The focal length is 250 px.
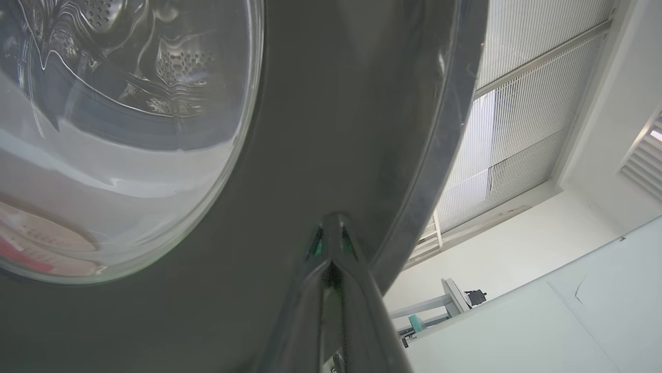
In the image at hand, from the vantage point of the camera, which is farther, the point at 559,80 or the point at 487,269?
the point at 487,269

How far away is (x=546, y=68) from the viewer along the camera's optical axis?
5.167 ft

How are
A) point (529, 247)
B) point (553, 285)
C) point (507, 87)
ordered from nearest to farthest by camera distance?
point (553, 285)
point (507, 87)
point (529, 247)

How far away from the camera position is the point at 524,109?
179.4cm

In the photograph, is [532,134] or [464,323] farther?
[532,134]

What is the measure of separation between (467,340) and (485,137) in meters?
1.455

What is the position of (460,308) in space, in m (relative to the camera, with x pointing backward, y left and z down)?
(-1.344, -0.696, 0.599)

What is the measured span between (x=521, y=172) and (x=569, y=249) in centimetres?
77.1

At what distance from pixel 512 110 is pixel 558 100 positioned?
36.7cm

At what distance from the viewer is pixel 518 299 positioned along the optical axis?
4.046ft

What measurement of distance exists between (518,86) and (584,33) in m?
0.438

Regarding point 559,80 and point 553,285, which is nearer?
point 553,285

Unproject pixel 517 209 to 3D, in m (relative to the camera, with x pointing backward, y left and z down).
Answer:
(-2.540, -1.903, 0.121)

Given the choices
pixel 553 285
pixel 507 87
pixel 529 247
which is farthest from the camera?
pixel 529 247

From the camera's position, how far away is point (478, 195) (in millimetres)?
2464

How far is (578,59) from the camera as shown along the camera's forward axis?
1.550 meters

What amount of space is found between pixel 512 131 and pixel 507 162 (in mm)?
359

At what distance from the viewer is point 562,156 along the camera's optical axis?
223.8cm

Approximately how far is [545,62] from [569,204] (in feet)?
4.897

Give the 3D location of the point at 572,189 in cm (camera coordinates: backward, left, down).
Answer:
(-233.7, -231.1, -8.1)

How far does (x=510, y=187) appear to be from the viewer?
2.474 m

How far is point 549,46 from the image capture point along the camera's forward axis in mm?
1469

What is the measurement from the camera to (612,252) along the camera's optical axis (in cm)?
115.8
